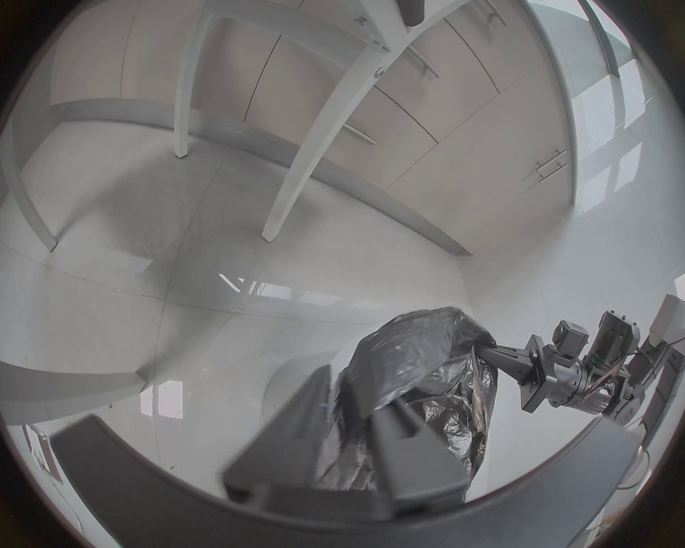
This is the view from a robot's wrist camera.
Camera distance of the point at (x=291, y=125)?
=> approx. 363 millimeters
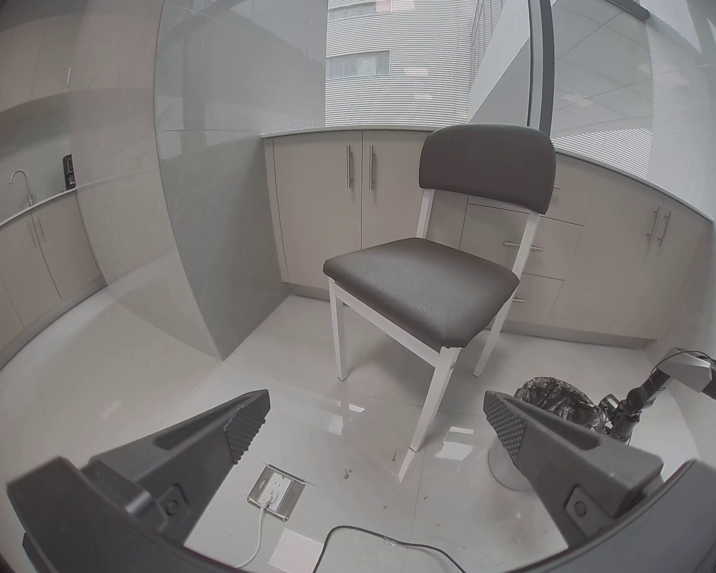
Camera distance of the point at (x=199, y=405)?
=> approx. 641 millimeters
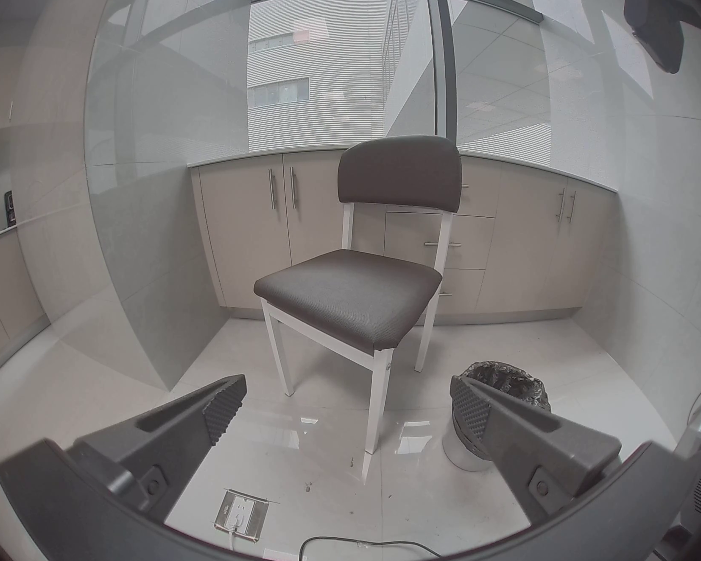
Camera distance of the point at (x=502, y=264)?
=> approx. 849 millimeters
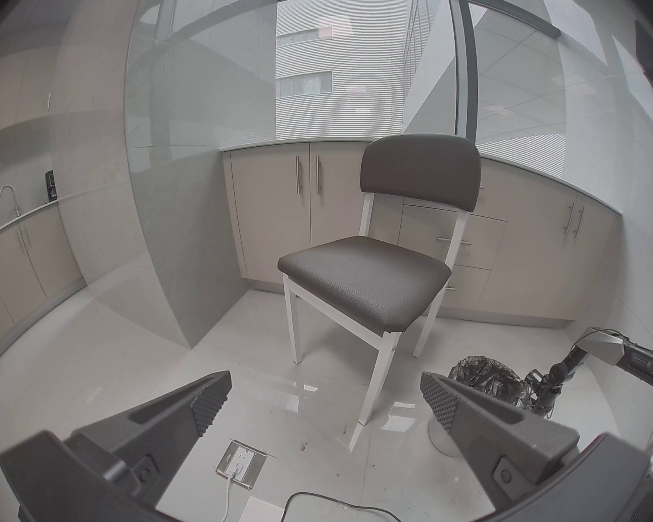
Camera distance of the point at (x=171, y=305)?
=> approx. 635 millimeters
